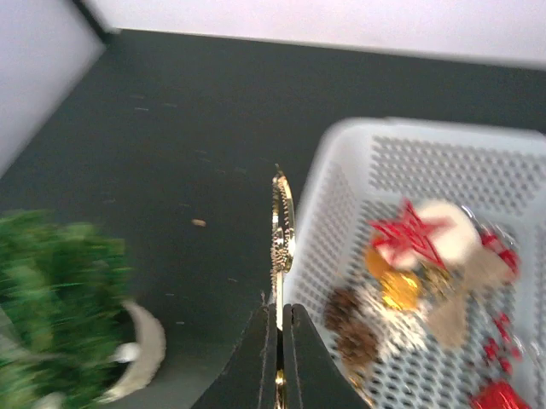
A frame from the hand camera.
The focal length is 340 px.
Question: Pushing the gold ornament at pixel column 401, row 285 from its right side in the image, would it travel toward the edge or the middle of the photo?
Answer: the middle

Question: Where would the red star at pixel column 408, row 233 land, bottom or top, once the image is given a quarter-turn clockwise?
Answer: bottom

